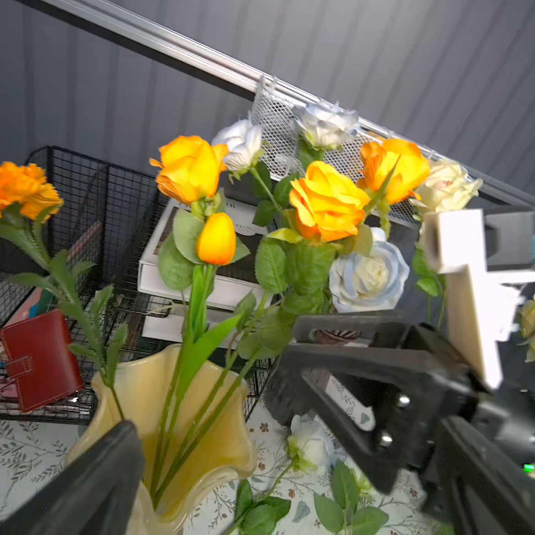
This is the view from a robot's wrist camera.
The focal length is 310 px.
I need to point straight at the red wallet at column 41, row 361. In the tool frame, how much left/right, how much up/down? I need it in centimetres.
left 31.1 cm, down 19.9 cm
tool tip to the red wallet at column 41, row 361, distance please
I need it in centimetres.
43.7 cm
